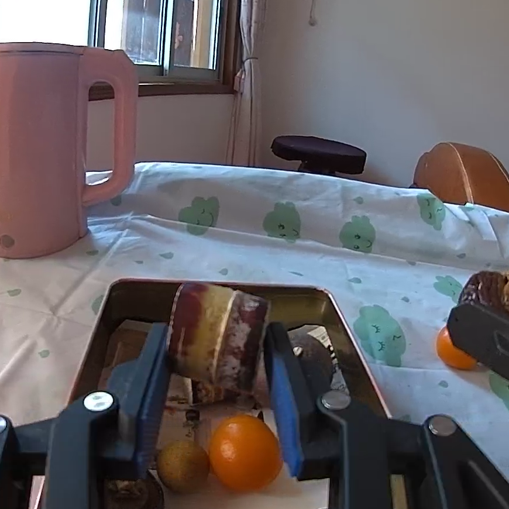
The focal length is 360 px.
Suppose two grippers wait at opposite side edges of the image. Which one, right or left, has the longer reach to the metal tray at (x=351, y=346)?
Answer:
left
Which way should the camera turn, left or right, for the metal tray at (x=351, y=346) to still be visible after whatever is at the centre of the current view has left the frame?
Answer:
right
